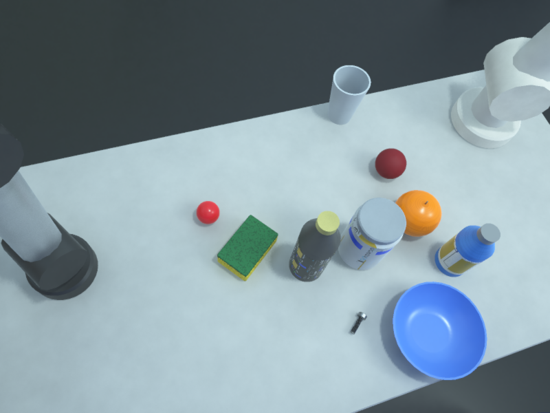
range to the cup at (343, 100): 824 millimeters
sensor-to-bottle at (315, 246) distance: 631 millimeters
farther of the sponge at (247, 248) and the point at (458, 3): the point at (458, 3)
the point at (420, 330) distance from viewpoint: 738 millimeters
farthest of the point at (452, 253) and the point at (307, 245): the point at (452, 253)
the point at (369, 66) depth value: 2151 millimeters
